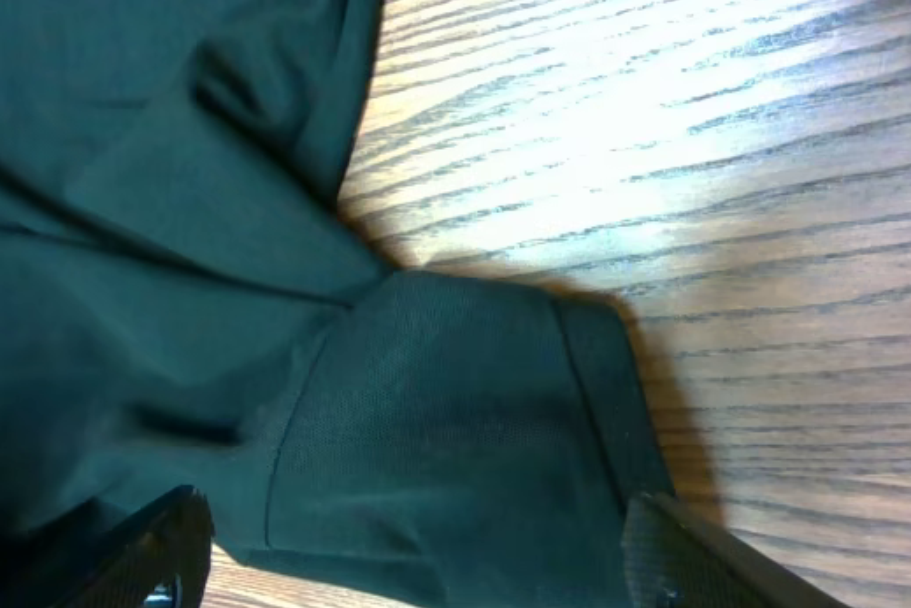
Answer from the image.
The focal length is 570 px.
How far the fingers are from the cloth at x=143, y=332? ~17.3 cm
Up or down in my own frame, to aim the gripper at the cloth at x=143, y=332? down
